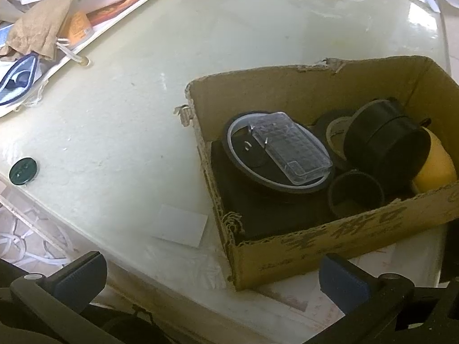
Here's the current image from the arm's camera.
length (the white card @ <181, 225>) = 1.6 inches
farther target (the small black cup @ <356, 194>, the cluttered white tray @ <127, 10>) = The cluttered white tray
nearest to cam (the black cylinder @ <387, 142>|the dark green button @ <24, 170>) = The black cylinder
real distance the black cylinder @ <387, 142> to the cluttered white tray @ <127, 10> = 14.8 inches
the open cardboard box @ <373, 234>/the white card @ <181, 225> farther from lens = The white card
the yellow case @ <436, 163> z-depth = 8.4 inches
